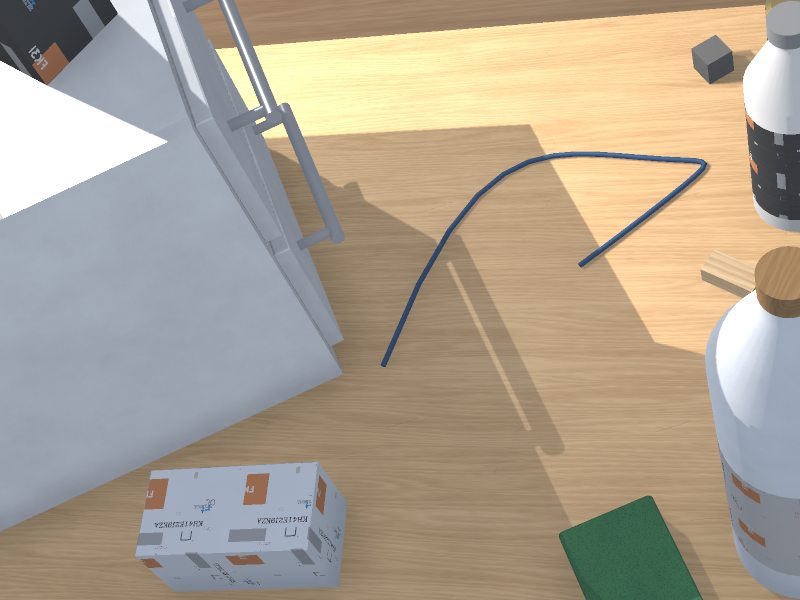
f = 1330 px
Of the cube at pixel column 712, row 59 and the box at pixel column 243, row 527, nearest the camera position is the box.
The distance from the camera to the block at pixel column 729, row 274 is 97.3 centimeters.
Between point column 193, row 523 and point column 724, row 104, the one more in the foreground is point column 193, row 523.
From the box at pixel column 243, row 527 to the block at pixel column 729, row 274 it is 39.3 centimeters.
Measured from the camera, point column 452, row 399 is 99.6 centimeters away.
